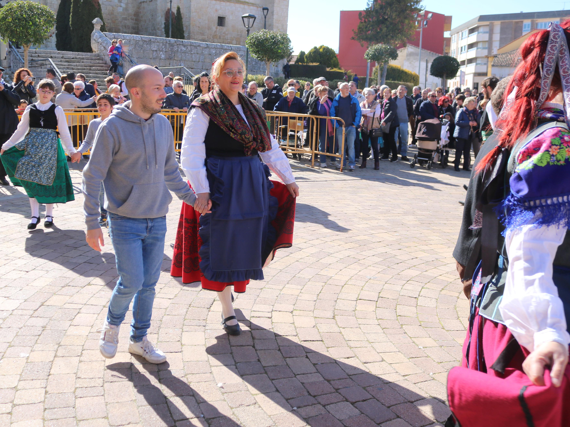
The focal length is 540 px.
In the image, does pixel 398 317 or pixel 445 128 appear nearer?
pixel 398 317

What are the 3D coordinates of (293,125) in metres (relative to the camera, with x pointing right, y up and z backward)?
(0.20, 2.11, -13.06)

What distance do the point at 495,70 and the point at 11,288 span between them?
69316 millimetres

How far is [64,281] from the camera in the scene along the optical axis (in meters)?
4.91

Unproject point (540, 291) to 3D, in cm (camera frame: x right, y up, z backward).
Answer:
(75, -23, -160)

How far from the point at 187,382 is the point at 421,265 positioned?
3.12 meters

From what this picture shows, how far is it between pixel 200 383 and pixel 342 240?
3489 millimetres

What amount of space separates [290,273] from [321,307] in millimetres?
861

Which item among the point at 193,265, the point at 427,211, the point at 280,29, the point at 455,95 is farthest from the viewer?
the point at 280,29

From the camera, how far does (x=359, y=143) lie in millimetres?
13575

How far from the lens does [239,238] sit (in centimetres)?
366

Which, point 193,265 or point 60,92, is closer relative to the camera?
point 193,265

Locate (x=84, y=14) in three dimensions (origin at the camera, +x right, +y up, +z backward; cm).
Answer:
(-1175, 1165, -3187)

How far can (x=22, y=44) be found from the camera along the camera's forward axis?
75.1 feet

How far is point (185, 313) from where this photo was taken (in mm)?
4278

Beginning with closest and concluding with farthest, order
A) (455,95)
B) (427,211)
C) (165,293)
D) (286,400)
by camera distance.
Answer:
(286,400) → (165,293) → (427,211) → (455,95)

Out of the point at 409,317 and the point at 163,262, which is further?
the point at 163,262

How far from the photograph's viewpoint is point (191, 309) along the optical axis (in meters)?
4.36

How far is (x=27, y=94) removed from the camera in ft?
36.7

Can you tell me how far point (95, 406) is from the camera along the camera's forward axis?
297cm

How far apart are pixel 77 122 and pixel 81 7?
24.2 m

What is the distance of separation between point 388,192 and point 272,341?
648 cm

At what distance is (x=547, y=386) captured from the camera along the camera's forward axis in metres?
1.49
